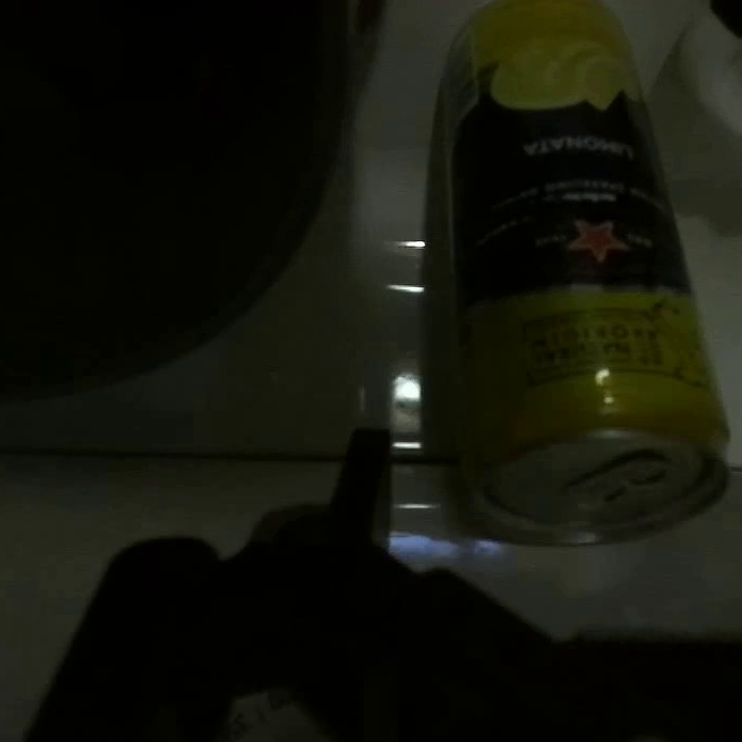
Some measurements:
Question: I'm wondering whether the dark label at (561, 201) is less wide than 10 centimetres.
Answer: yes

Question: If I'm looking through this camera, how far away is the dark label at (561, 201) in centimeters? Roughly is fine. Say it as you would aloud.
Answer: seventeen centimetres

